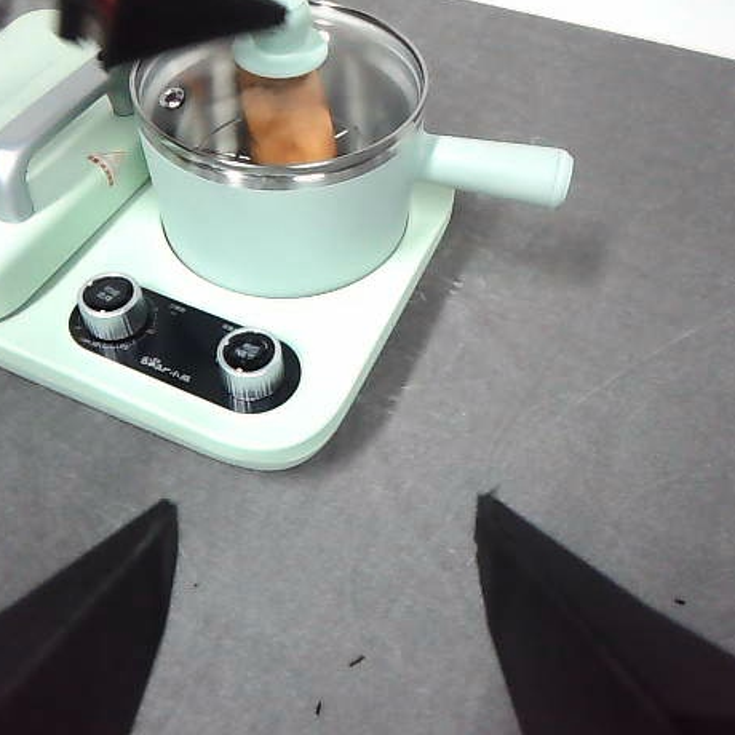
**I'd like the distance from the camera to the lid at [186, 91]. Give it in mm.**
409 millimeters

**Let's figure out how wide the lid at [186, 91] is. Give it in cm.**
8.8 centimeters

